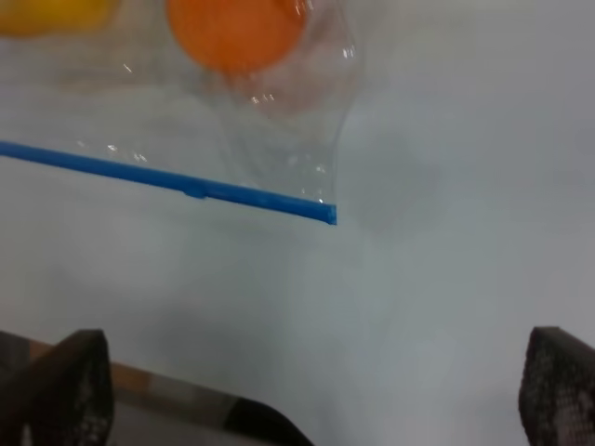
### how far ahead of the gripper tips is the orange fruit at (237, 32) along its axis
Moving straight along its axis, the tool tip reaches the level of the orange fruit at (237, 32) after 0.247 m.

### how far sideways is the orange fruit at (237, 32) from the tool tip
The off-center distance of the orange fruit at (237, 32) from the gripper centerline is 0.031 m left.

